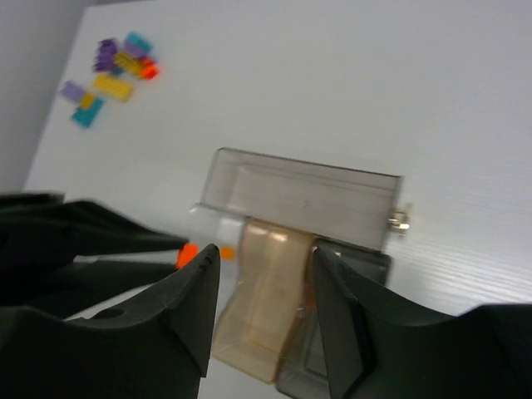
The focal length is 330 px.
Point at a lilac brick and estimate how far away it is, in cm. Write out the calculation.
Pixel: (72, 91)
Endpoints: (64, 86), (82, 97)
Size in pixels = √((82 − 64)² + (97 − 86)²) = 21 px
Physical size ≈ 3.5 cm
Distance from the camera = focal length × physical size ÷ size in pixels = 330 × 3.5 ÷ 21 = 55.0 cm
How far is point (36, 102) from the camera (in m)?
0.710
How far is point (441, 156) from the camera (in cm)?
36.8
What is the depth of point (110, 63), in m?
0.583
